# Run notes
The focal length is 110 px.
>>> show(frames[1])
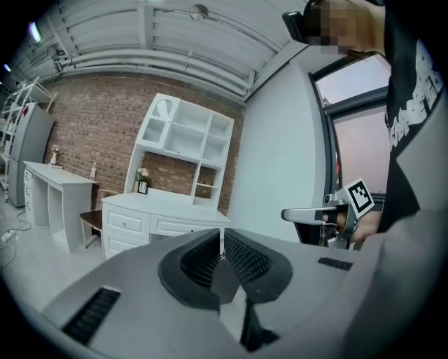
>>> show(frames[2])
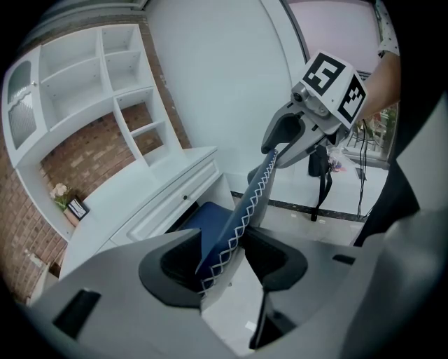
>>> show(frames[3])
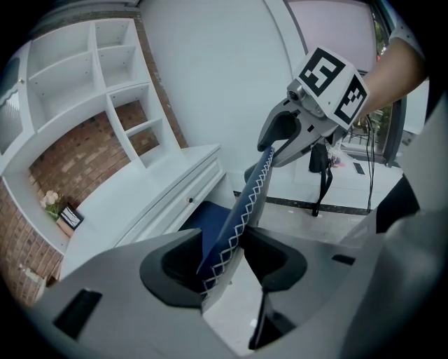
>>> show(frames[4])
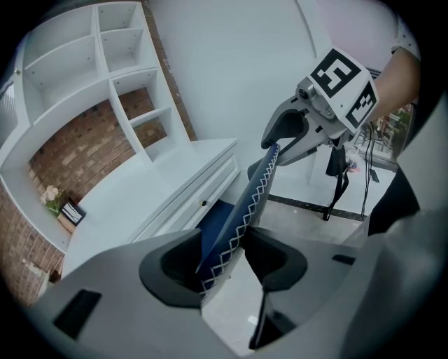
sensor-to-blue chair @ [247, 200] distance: 116 mm
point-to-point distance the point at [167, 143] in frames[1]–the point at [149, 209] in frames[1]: 781 mm
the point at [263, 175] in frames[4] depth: 132 mm
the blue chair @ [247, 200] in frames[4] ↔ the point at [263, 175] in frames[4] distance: 42 mm
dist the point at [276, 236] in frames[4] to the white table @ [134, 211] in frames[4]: 355 mm
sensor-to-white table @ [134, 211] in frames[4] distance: 249 mm
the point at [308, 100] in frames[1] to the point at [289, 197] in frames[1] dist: 856 mm
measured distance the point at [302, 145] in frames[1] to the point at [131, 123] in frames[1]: 1964 mm
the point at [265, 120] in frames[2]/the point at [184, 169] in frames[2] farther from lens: The point at [265, 120] in frames[2]
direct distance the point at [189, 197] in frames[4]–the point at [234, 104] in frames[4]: 700 mm
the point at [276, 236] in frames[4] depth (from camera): 75 mm
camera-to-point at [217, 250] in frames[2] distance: 91 mm
